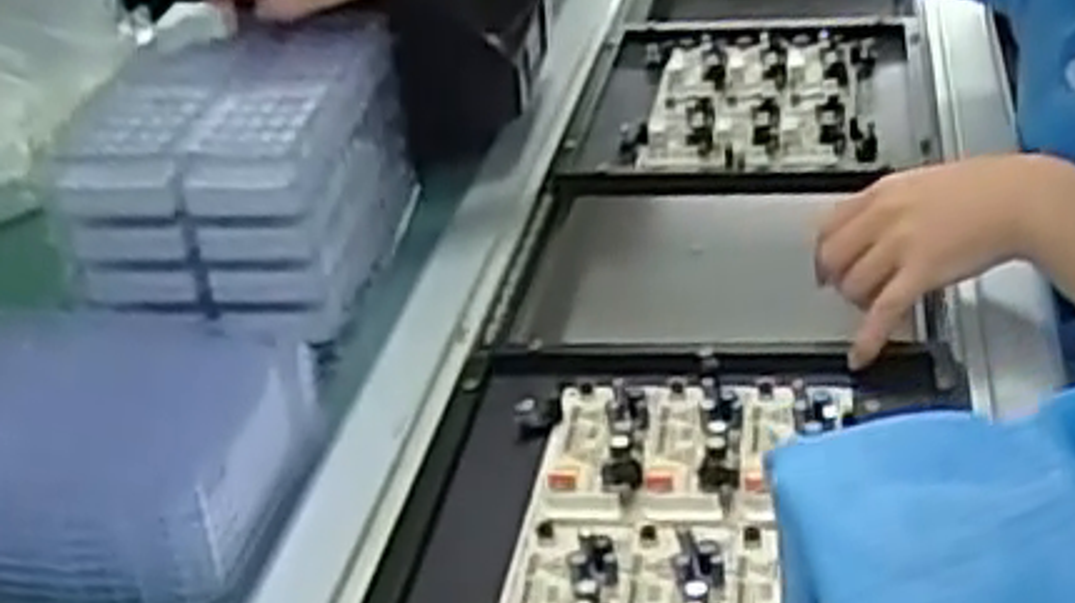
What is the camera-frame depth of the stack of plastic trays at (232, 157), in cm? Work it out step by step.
Edges: (46, 180), (417, 180)
True size across the line of sight ~ 19.9 cm
Size in the image = 417 - 46 = 371 px
Focal length ~ 1400 px
Depth = focal length * true size / size in the image = 1400 * 19.9 / 371 = 75.1 cm
